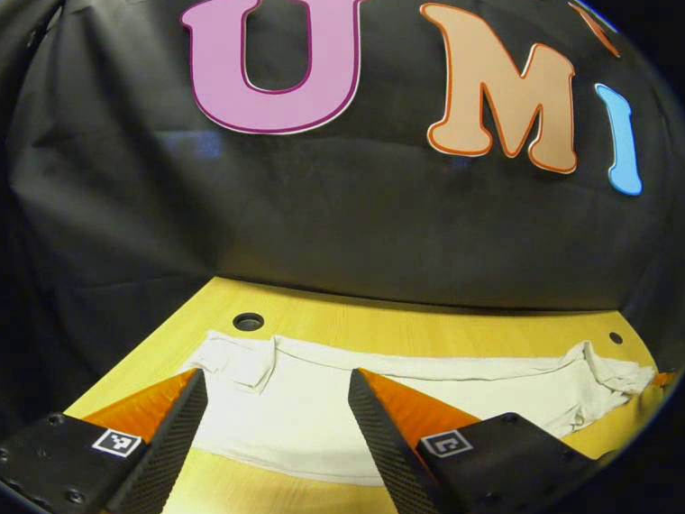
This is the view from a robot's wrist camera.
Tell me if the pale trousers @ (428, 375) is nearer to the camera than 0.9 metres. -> Yes
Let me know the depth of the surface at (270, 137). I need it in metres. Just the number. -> 0.392
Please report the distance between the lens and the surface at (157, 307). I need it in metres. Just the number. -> 0.532
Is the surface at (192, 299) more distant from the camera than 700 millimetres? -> No
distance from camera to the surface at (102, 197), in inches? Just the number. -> 15.8
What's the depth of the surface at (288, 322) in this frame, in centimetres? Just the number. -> 48.4
